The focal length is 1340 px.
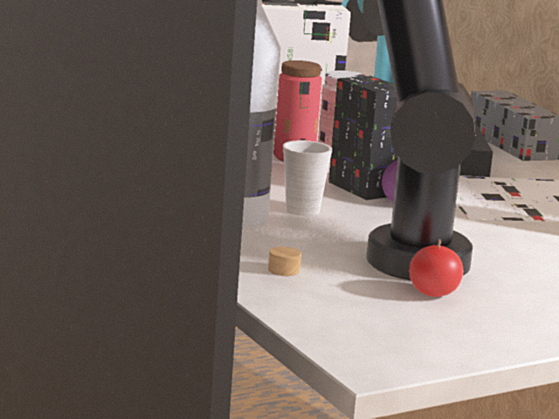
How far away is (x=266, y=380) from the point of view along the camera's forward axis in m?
3.23

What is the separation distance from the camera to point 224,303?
117.7cm

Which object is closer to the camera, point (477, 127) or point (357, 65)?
point (477, 127)

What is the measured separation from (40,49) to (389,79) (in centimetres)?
93.1

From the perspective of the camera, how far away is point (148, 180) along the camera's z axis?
4.196 feet

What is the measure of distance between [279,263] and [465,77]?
1053 mm

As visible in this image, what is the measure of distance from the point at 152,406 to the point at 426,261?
39.1cm

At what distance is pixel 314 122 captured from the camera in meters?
2.05

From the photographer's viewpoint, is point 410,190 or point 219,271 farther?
point 410,190

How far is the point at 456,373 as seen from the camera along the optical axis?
1365 millimetres

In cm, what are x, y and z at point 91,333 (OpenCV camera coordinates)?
(-20.4, 13.4, 145.2)

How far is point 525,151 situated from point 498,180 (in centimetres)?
13.9

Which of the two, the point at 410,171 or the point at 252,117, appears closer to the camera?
the point at 410,171

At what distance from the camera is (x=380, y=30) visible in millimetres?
2289

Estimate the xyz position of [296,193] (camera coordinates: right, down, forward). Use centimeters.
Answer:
(2.3, -2.2, 181.1)

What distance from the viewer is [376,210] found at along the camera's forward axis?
1.87 m

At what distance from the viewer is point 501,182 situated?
2045 mm

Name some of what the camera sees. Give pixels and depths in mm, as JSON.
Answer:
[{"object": "cylinder", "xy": [284, 261], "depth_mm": 1589}, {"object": "cup", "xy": [305, 175], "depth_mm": 1798}]
